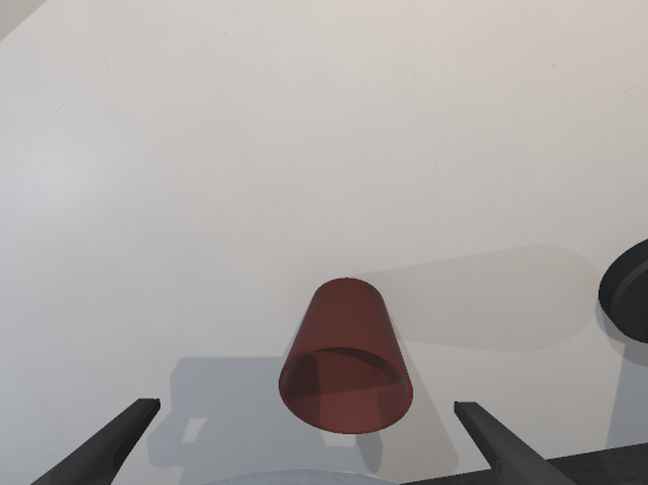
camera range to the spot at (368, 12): 0.23 meters
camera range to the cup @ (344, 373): 0.32 meters
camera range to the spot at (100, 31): 0.24 meters
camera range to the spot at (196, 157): 0.28 meters
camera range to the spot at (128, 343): 0.38 meters
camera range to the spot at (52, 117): 0.27 meters
